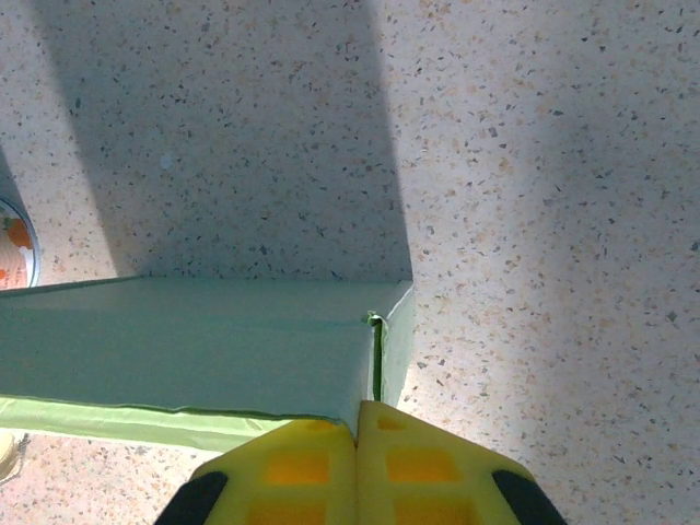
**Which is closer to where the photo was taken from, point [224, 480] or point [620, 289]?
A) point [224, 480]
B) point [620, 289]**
A) point [224, 480]

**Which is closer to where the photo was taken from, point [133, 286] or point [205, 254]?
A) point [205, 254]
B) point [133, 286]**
B) point [133, 286]

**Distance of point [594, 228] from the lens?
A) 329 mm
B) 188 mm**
B) 188 mm

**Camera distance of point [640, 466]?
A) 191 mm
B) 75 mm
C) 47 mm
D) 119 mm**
A) 191 mm

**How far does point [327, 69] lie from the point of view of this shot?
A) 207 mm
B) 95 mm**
A) 207 mm

